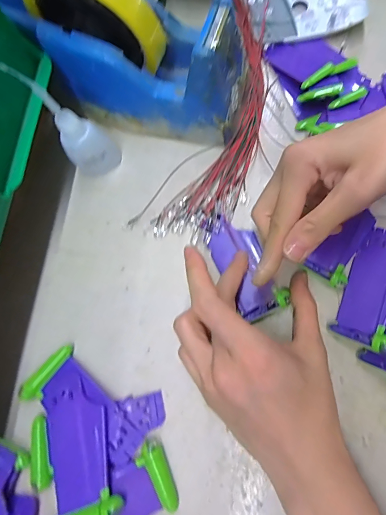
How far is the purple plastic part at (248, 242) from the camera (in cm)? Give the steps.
Edge pixels: (217, 216), (271, 313)
True size ~ 8.7 cm
Size in pixels = sqrt((271 - 217)**2 + (313 - 216)**2) = 111 px
Focal length ~ 340 px
Depth = focal length * true size / size in pixels = 340 * 8.7 / 111 = 26.6 cm
